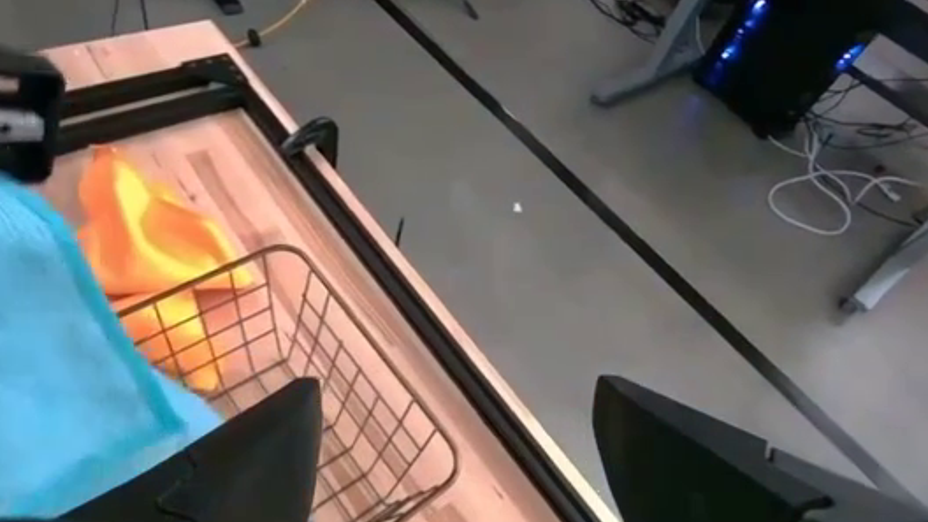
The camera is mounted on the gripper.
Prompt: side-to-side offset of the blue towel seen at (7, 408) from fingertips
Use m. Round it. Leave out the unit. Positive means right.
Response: -0.11

